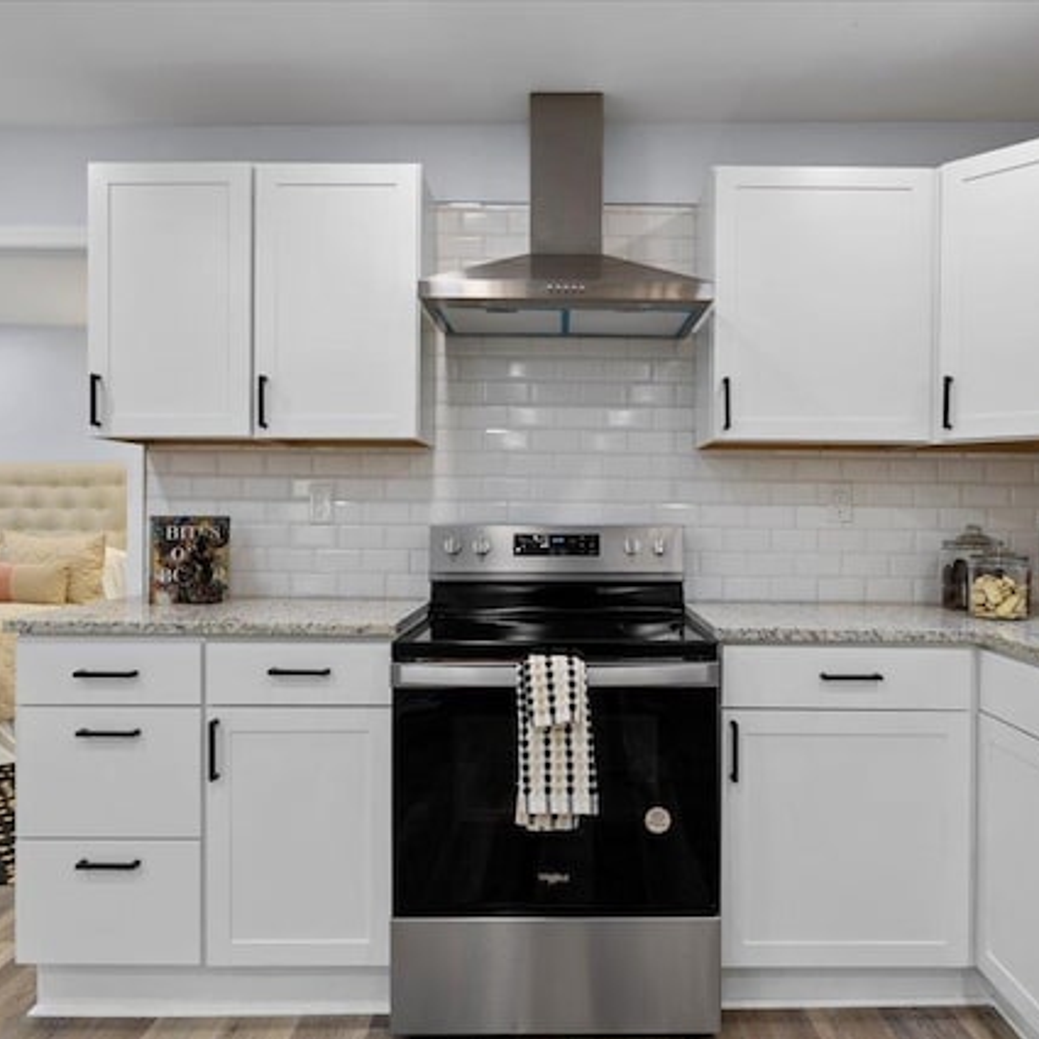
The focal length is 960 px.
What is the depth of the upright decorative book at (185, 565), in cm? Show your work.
Opposite edges: (190, 515), (190, 604)
Physical size ≈ 25.4 cm
Size in pixels = 604 − 515 = 89 px
Depth = focal length × physical size ÷ size in pixels = 960 × 25.4 ÷ 89 = 274.0 cm
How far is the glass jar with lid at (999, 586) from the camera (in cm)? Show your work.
Opposite edges: (998, 552), (998, 620)
Physical size ≈ 18.0 cm
Size in pixels = 620 − 552 = 68 px
Depth = focal length × physical size ÷ size in pixels = 960 × 18.0 ÷ 68 = 254.1 cm
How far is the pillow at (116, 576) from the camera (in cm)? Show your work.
Opposite edges: (115, 547), (113, 599)
Physical size ≈ 31.3 cm
Size in pixels = √((115 − 113)² + (599 − 547)²) = 52 px
Depth = focal length × physical size ÷ size in pixels = 960 × 31.3 ÷ 52 = 577.8 cm
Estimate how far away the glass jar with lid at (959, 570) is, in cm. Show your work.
Opposite edges: (981, 527), (940, 603)
Physical size ≈ 25.1 cm
Size in pixels = √((981 − 940)² + (603 − 527)²) = 86 px
Depth = focal length × physical size ÷ size in pixels = 960 × 25.1 ÷ 86 = 280.2 cm
